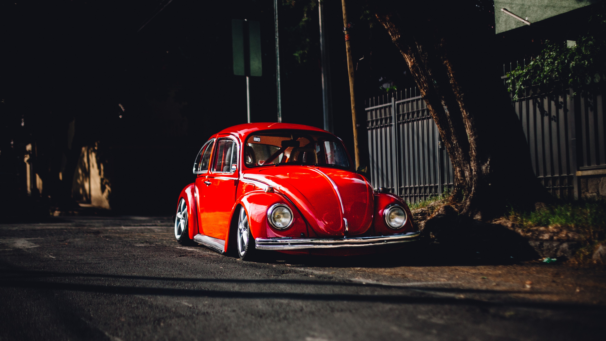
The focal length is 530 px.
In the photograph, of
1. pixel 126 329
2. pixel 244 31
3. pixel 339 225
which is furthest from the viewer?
pixel 244 31

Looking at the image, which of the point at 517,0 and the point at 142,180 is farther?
the point at 142,180

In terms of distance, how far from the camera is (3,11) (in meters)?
16.8

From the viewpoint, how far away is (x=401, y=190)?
11258 mm

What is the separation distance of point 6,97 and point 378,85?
12521mm

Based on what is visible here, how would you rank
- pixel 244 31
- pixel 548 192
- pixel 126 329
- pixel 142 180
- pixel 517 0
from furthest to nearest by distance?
pixel 142 180 → pixel 244 31 → pixel 517 0 → pixel 548 192 → pixel 126 329

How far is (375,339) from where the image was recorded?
317cm

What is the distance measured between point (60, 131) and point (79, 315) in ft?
56.9

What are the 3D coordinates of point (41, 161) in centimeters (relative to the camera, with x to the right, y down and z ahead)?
(-953, -31, 1939)

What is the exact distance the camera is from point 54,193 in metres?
19.5

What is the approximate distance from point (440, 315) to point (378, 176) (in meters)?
8.38

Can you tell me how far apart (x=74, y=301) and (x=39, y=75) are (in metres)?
14.8

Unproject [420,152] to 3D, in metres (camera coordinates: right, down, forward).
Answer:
(2.36, -0.37, 10.66)

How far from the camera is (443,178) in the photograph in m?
10.2

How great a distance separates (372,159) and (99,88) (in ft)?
36.1

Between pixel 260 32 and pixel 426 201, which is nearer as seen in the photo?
pixel 426 201

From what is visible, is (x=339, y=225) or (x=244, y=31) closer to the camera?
(x=339, y=225)

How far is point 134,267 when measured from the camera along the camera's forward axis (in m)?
6.18

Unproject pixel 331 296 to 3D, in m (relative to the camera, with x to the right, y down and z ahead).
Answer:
(0.23, 1.02, 4.32)

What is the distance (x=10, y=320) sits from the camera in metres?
4.03

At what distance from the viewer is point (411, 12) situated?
7.48 meters

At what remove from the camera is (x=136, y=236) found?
1025 cm

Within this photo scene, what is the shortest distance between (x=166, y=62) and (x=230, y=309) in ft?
57.4
